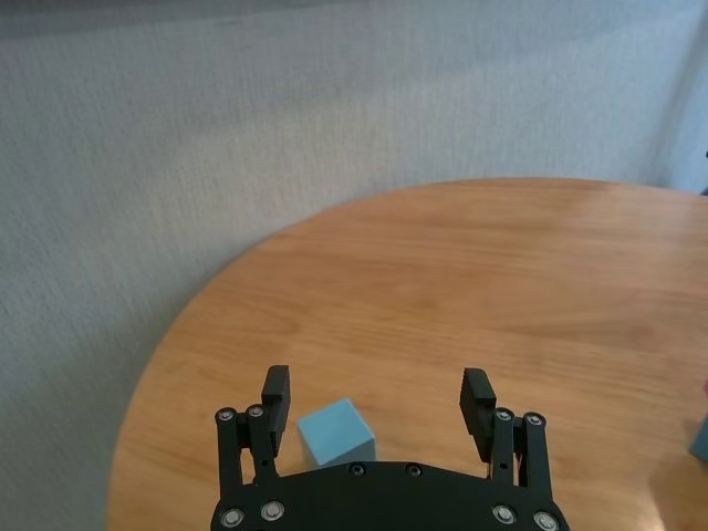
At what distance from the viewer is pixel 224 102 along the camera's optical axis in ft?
1.286

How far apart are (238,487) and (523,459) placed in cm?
8.2

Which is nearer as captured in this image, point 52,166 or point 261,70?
point 52,166

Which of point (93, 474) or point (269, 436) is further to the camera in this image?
point (93, 474)

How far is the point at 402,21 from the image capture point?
497mm

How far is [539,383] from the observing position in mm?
264

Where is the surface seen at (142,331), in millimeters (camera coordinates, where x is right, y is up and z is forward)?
(-198, -59, 413)

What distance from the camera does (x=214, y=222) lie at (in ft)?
1.399

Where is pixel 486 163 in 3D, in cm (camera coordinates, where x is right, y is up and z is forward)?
(22.7, 17.7, 71.6)

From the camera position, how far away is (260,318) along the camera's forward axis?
0.348 meters

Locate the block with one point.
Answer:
(334,433)

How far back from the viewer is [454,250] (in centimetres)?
41.0

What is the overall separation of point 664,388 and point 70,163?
0.433 metres

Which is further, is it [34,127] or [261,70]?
[261,70]

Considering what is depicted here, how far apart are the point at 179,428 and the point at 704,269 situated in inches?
16.11

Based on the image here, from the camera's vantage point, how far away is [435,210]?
48.5 cm

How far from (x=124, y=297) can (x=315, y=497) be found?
0.350m

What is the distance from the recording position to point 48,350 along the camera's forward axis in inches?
14.29
